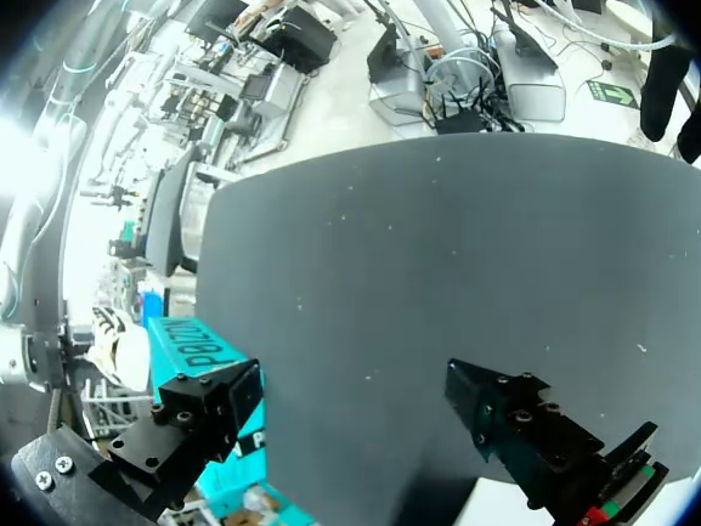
camera depth of pixel (x=356, y=85):
140.7 centimeters
the shoebox at (x=193, y=355) observed depth:
39.6 centimeters
depth at pixel (x=256, y=114):
198.3 centimeters
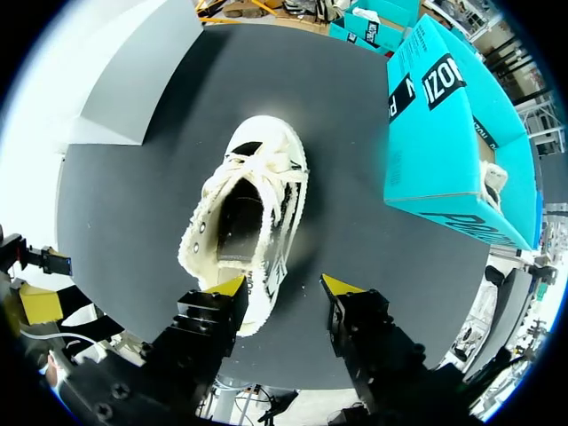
camera depth of the shoe at (x=249, y=214):
16.5 centimeters
pixel (x=340, y=218) observed depth:
23.5 centimeters
depth at pixel (x=153, y=194):
22.8 centimeters
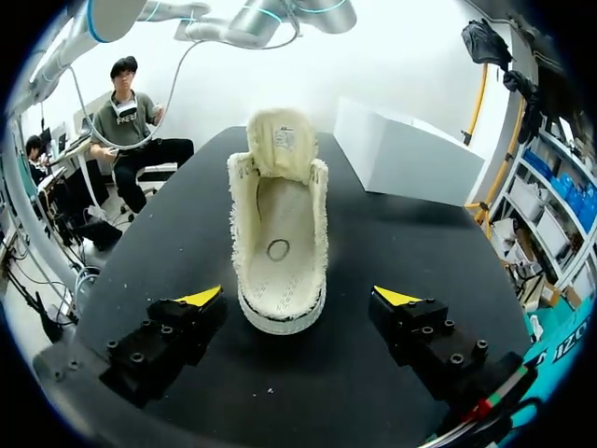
camera depth of the tongue at (x=280, y=139):
21.3 centimeters
pixel (x=235, y=69) observed depth:
108.1 centimeters
depth at pixel (x=253, y=222):
20.0 centimeters
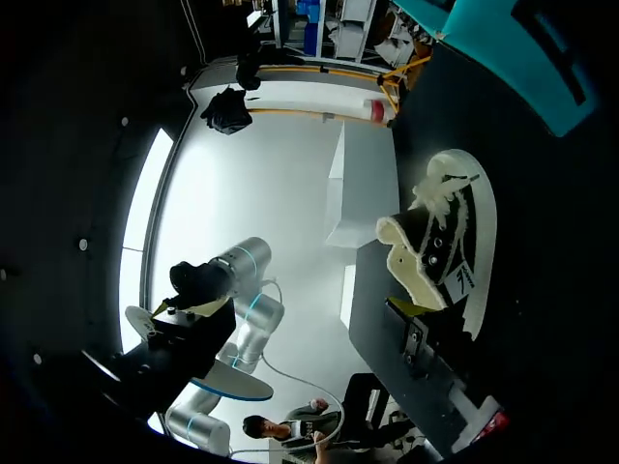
camera depth of the sneaker at (x=450, y=246):
16.8 centimeters
pixel (x=259, y=156) observed depth:
180.3 centimeters
depth at pixel (x=268, y=177):
176.6 centimeters
